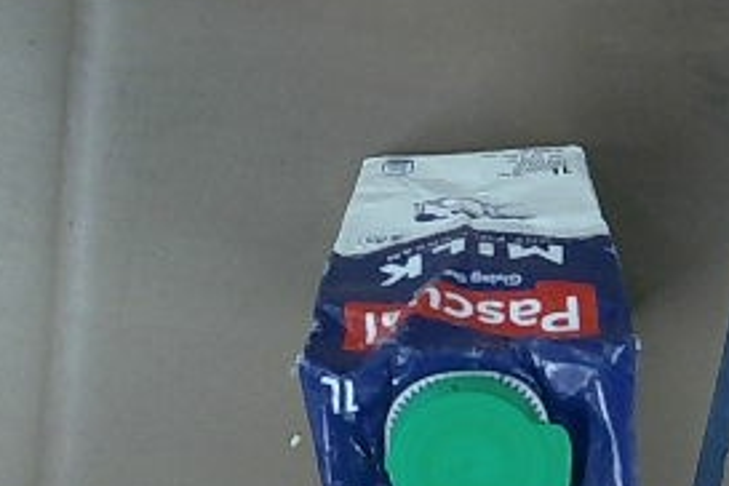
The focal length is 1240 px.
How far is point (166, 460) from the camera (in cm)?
45.4
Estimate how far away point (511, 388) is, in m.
0.24
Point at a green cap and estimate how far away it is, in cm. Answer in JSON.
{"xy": [476, 460], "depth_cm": 23.9}
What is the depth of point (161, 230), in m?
0.43
